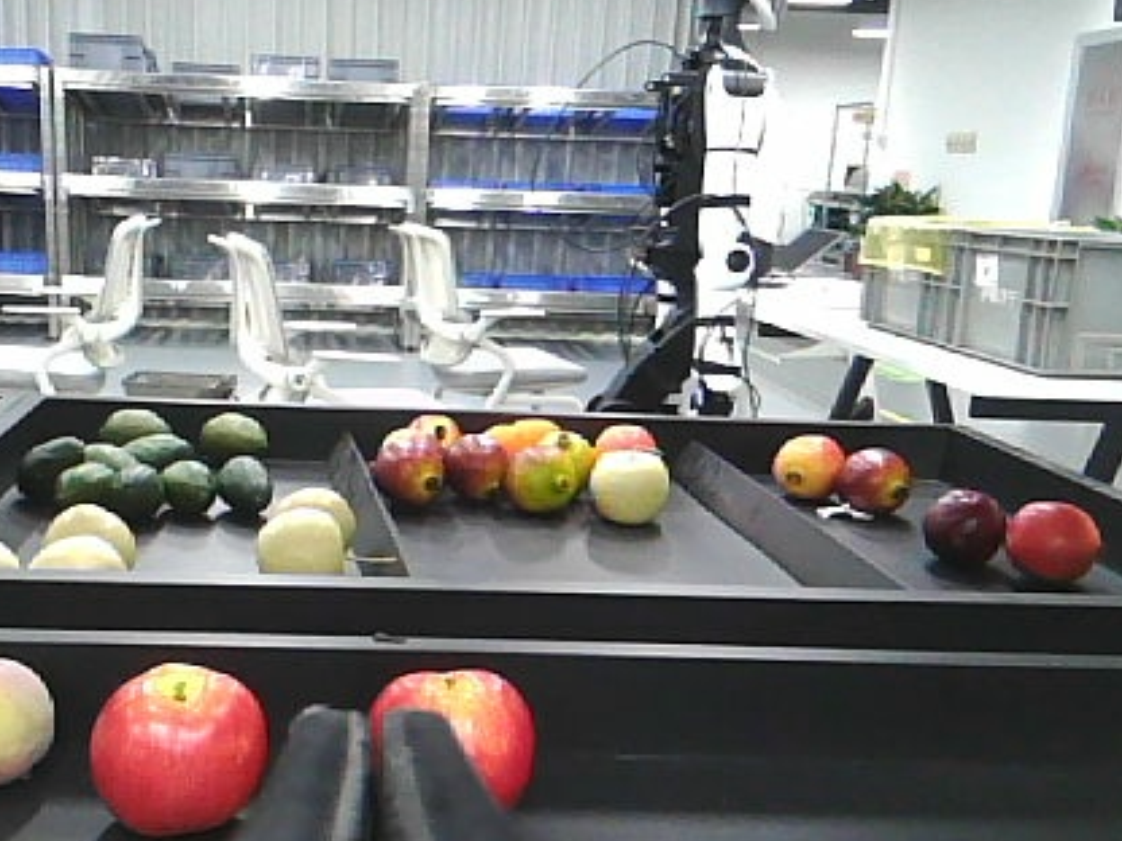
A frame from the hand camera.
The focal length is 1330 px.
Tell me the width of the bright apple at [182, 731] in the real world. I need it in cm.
Around 9.7 centimeters, I'd say.

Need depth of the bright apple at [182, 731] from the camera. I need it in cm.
The camera is 71.5 centimeters from the bright apple at [182, 731].

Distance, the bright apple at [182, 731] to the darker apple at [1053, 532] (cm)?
They're about 87.0 centimeters apart.

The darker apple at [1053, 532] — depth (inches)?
It's about 47.5 inches away.

